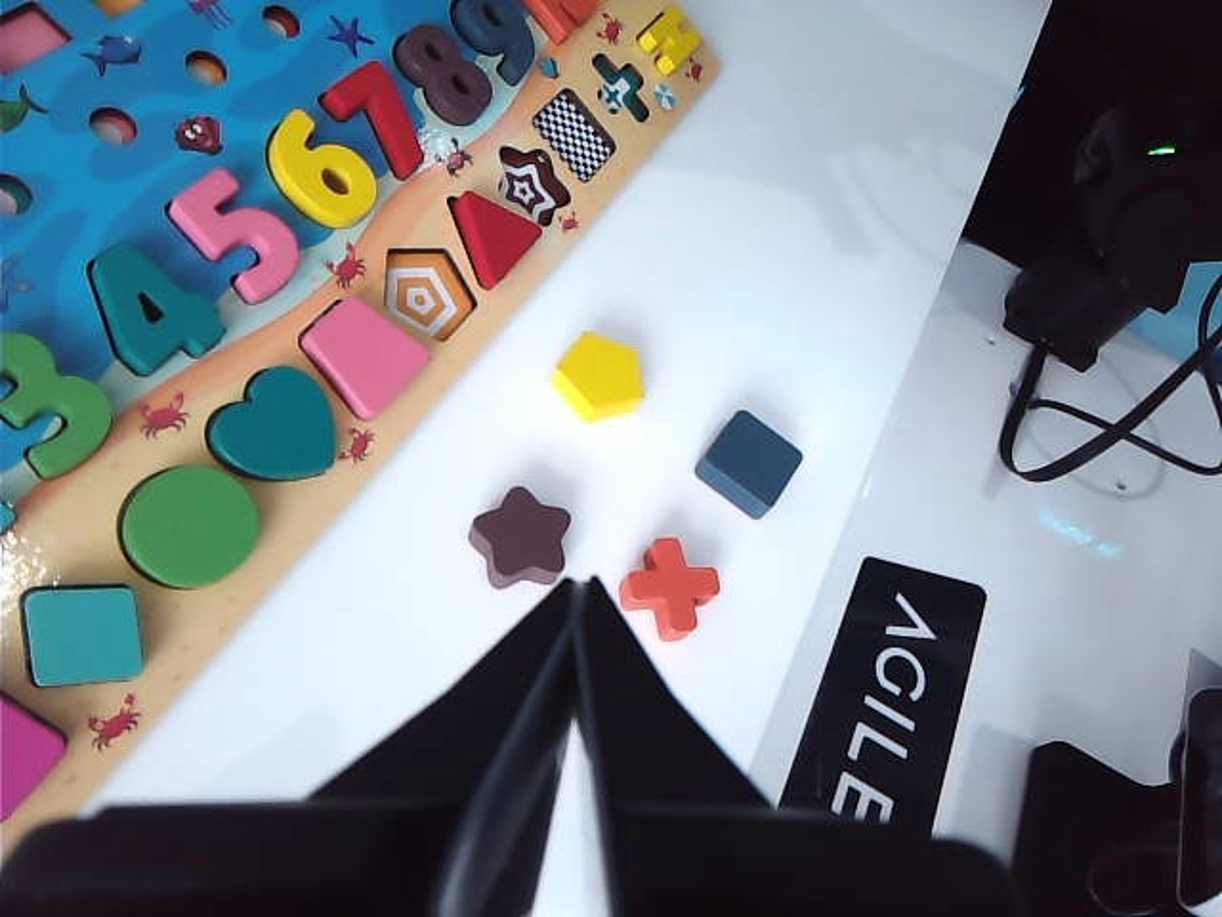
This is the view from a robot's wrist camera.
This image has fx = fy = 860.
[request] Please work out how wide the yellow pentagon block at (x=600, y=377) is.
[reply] 3.5 cm
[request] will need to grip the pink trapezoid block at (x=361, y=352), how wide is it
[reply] 3.5 cm
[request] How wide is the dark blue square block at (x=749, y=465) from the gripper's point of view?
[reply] 3.2 cm
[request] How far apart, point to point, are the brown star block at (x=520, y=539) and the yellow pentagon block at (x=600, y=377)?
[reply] 7.8 cm
